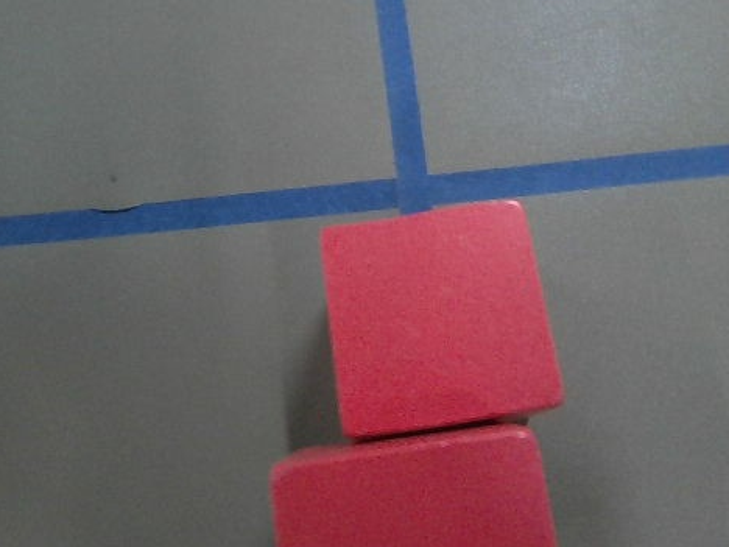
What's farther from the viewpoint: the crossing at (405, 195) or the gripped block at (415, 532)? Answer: the crossing
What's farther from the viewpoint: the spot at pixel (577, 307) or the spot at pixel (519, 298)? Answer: the spot at pixel (577, 307)
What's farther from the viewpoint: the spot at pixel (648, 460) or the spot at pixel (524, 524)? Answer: the spot at pixel (648, 460)
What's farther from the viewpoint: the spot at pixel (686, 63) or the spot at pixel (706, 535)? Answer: the spot at pixel (686, 63)
